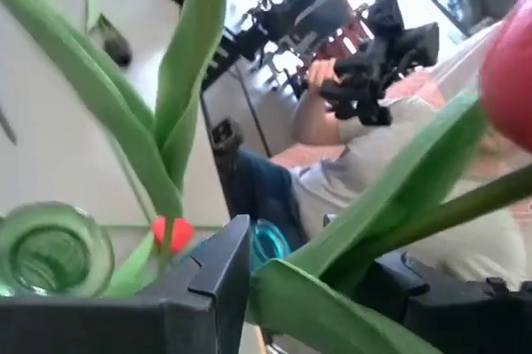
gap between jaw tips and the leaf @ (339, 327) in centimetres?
4 cm.
